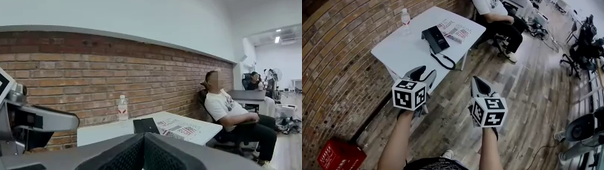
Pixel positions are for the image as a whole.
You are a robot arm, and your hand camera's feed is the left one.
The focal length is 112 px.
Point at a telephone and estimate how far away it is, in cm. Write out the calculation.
Pixel: (145, 126)
Edge pixels: (133, 125), (156, 125)
Size in pixels = 156 - 133 = 23 px
Actual size: about 12.1 cm
Distance = focal length * actual size / size in pixels = 112 * 12.1 / 23 = 58.9 cm
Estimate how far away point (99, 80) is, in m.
0.821
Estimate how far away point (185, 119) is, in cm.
82.4
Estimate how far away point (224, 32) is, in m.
1.990
